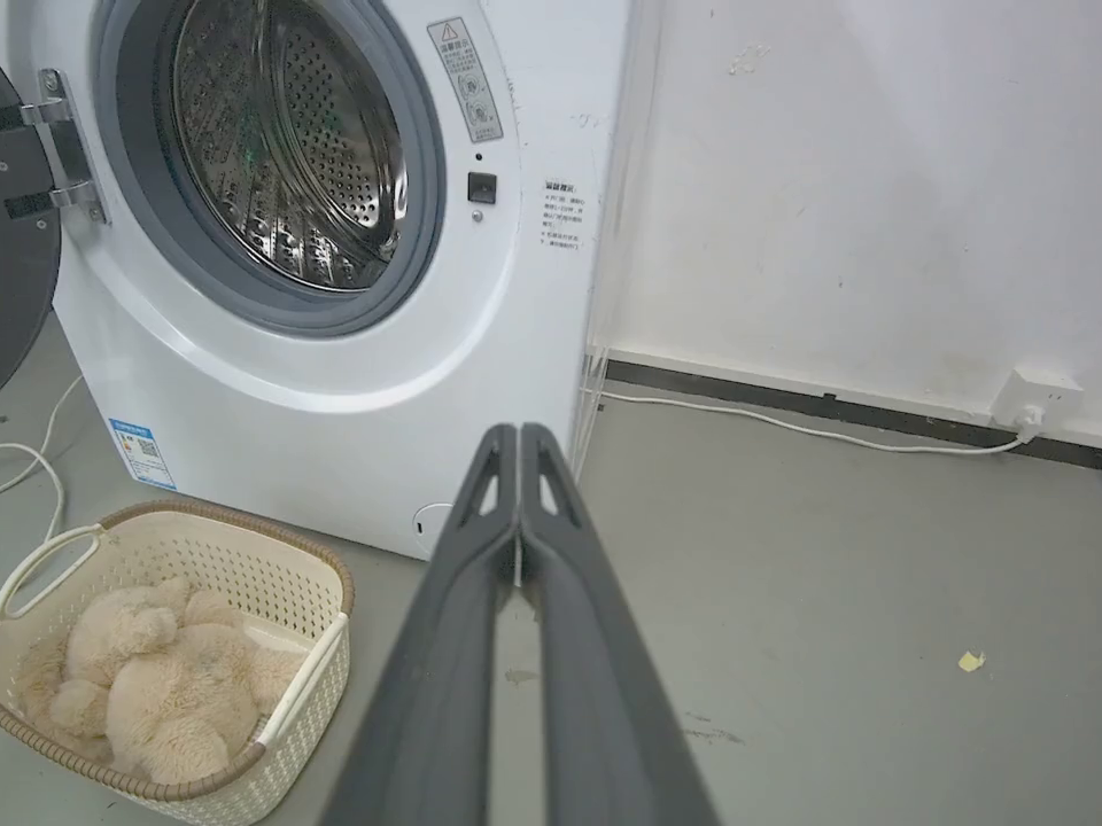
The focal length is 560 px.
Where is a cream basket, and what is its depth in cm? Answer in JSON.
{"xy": [164, 540], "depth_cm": 60.6}
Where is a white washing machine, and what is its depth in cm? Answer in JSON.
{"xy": [302, 187], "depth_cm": 76.3}
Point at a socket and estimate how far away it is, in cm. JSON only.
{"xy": [1041, 388], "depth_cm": 83.2}
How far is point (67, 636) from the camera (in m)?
0.526
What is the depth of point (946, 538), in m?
0.779
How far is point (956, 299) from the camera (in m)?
0.836
